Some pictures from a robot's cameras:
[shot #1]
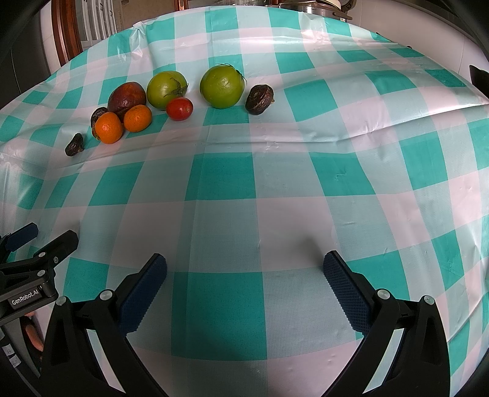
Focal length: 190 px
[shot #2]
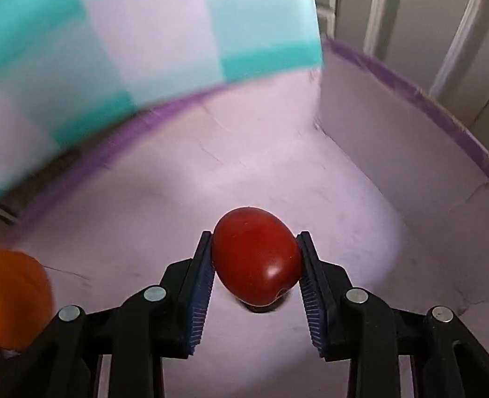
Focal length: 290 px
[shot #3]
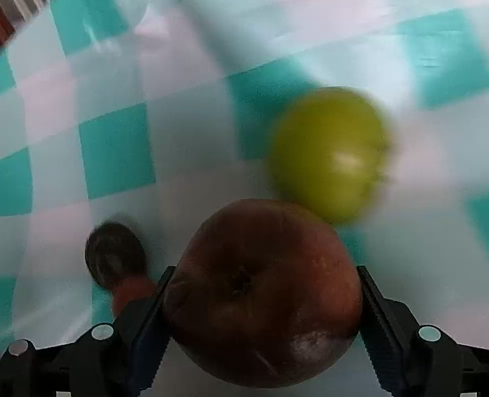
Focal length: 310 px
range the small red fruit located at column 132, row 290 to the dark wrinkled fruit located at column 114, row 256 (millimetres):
32
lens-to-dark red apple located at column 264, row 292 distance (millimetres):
73
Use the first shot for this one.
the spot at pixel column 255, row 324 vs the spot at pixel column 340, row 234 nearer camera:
spot at pixel column 255, row 324
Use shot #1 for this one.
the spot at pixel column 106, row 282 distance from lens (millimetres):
102
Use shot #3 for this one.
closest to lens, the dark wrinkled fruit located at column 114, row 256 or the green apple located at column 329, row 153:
green apple
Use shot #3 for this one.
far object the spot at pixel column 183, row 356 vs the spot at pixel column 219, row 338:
spot at pixel column 183, row 356
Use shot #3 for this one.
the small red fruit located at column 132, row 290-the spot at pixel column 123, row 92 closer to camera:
small red fruit located at column 132, row 290
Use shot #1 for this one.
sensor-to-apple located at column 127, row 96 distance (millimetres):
194
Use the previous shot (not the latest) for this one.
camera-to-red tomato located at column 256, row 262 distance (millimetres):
98
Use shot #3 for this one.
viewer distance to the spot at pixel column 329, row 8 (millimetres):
141
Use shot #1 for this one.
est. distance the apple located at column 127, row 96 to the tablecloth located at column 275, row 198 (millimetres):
245
